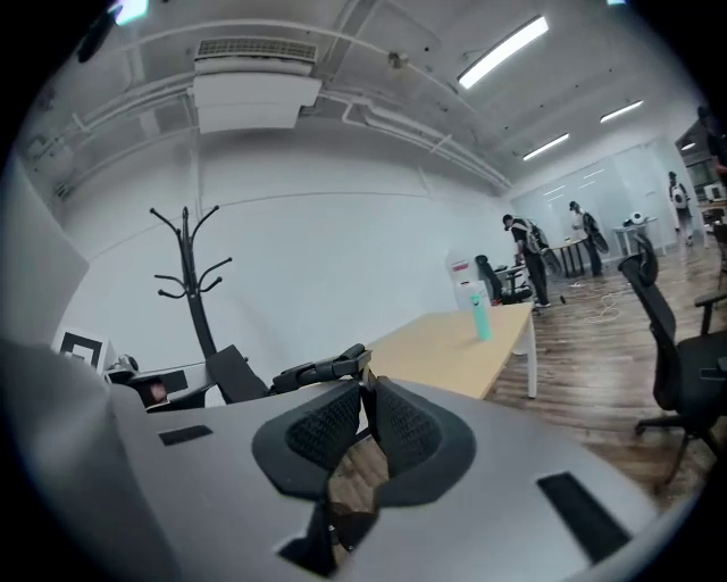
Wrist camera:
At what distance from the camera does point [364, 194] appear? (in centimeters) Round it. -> 198 centimeters from the camera.
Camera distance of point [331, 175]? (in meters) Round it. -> Maybe 1.80 meters.
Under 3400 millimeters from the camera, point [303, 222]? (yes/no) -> yes
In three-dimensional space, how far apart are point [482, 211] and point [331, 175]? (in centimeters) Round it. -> approx 439 centimeters
